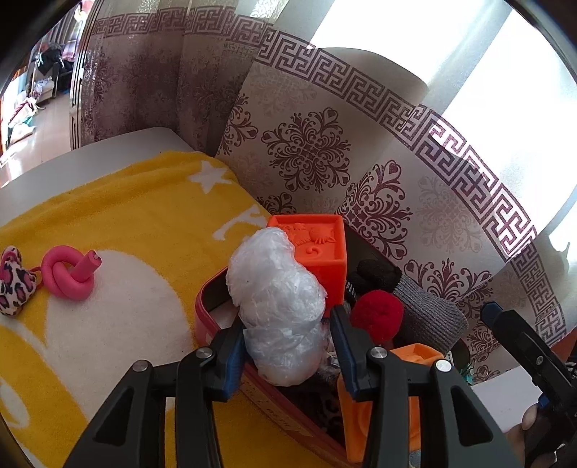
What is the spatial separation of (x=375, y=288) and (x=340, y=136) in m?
0.212

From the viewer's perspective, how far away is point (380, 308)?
0.139 metres

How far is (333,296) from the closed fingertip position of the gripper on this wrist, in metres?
0.026

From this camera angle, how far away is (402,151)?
0.180 metres

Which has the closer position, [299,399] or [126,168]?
[299,399]

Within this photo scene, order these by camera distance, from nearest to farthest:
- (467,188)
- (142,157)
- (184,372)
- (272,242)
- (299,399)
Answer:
1. (184,372)
2. (272,242)
3. (299,399)
4. (467,188)
5. (142,157)

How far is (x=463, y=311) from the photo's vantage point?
272mm

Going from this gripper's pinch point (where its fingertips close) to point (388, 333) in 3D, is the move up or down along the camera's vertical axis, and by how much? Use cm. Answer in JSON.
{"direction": "down", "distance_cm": 1.9}

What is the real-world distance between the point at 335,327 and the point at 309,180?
27.4cm

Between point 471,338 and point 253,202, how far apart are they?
1.439ft

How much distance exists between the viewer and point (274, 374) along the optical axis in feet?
0.305

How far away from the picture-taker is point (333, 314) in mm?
108

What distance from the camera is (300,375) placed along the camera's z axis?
0.310ft

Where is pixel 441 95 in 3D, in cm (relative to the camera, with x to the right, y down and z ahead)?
(13.8, -14.7, 13.0)

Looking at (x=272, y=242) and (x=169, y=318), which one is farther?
(x=169, y=318)

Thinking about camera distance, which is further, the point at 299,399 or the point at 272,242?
the point at 299,399

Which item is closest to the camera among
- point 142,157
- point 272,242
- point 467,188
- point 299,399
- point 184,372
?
point 184,372

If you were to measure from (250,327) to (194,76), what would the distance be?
339mm

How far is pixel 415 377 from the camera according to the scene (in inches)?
2.60

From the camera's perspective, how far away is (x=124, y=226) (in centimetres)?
18.0

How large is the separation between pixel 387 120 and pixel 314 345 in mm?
269

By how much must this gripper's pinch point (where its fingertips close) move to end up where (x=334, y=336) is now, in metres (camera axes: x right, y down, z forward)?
(0.020, 0.004, -0.032)

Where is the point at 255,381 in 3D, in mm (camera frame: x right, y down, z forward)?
(-20, 71, 107)

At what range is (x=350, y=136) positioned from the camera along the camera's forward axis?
26.2 cm

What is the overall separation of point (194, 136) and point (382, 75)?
11.63 inches

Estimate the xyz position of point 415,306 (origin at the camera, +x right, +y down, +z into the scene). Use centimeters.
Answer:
(9.9, 4.2, 15.4)

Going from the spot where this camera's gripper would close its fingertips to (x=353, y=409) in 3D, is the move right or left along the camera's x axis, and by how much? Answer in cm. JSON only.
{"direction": "right", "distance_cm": 2.9}
